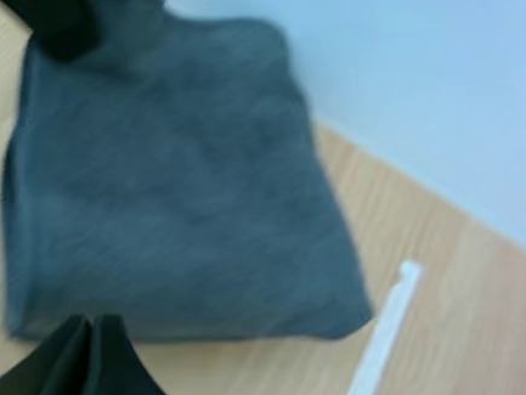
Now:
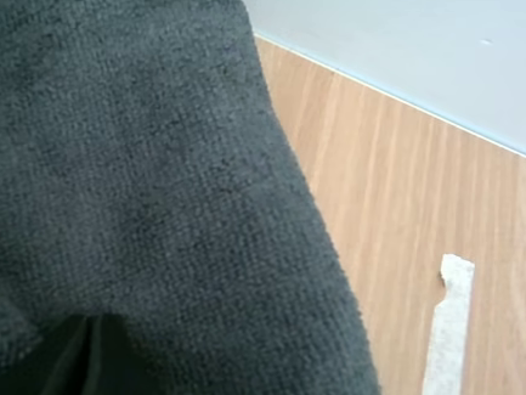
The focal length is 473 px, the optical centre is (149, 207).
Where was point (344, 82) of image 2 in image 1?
[362, 154]
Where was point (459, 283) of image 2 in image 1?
[410, 277]
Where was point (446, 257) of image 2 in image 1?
[405, 262]
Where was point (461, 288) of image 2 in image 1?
[410, 279]
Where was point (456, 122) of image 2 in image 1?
[430, 188]
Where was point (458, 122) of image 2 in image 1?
[431, 188]
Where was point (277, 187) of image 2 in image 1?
[310, 198]
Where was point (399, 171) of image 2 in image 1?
[386, 210]
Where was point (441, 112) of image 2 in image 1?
[421, 180]
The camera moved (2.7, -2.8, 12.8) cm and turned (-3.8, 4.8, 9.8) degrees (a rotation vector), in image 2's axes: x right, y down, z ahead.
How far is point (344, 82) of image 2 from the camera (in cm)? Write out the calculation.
Same point in image 1: (362, 154)
Lens distortion: small
Corrected for the turn = (362, 154) rotated by (3.8, -4.8, -9.8) degrees = (304, 93)
Shift in x = 304 − 344 = -40 px
Pixels from centre = 304 − 149 = 155 px
Depth = (focal length × move right − pixels from centre × move ahead) / shift = (473 × 2.7 − 155 × 12.8) / (-40) = (1277.1 − 1984) / (-40) = -706.9 / (-40) = 17.7 cm
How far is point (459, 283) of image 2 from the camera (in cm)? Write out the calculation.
Same point in image 1: (410, 277)
Lens distortion: small
Corrected for the turn = (410, 277) rotated by (3.8, -4.8, -9.8) degrees = (365, 203)
Shift in x = 365 − 459 = -94 px
Pixels from centre = 365 − 149 = 216 px
Depth = (focal length × move right − pixels from centre × move ahead) / shift = (473 × 2.7 − 216 × 12.8) / (-94) = (1277.1 − 2764.8) / (-94) = -1487.7 / (-94) = 15.8 cm
